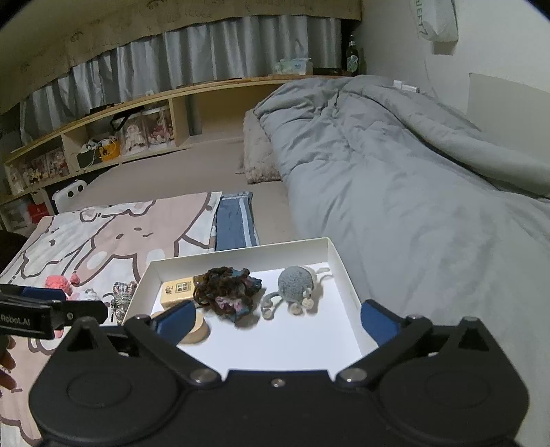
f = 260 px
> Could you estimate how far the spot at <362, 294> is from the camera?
325 millimetres
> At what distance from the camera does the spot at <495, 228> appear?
255 millimetres
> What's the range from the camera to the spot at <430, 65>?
680 millimetres
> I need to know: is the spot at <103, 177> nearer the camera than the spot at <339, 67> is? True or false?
True
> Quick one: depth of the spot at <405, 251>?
282 millimetres
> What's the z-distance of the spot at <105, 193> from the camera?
818 millimetres
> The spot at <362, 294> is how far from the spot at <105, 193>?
964 millimetres
